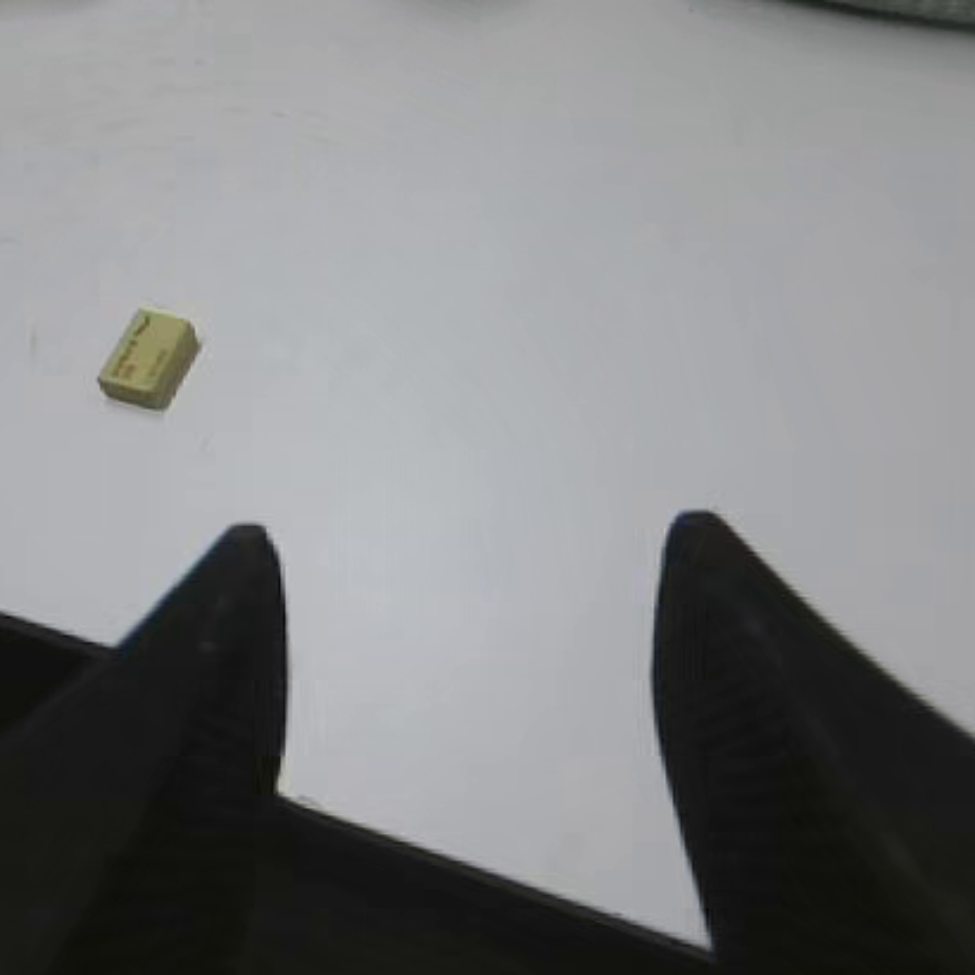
To slide the yellow eraser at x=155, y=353 to the nearest side edge of the photo, which way should it move, left or right?
left
In a left-right mirrored copy of this photo, which side shows the yellow eraser, right or left?
right
